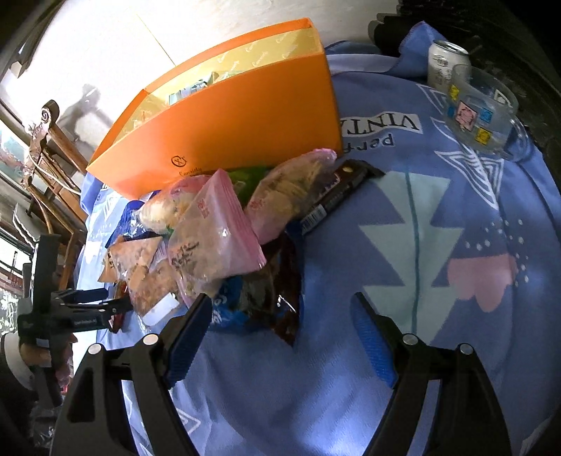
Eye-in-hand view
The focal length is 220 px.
The actual distance between the spot at [290, 177] and the orange box at [228, 129] is close to 0.07 metres.
The actual distance between the spot at [428, 176] and the spot at [364, 237] is close to 0.09 metres.
The actual distance between the spot at [146, 361] and the spot at [266, 168] is close to 0.20 metres.
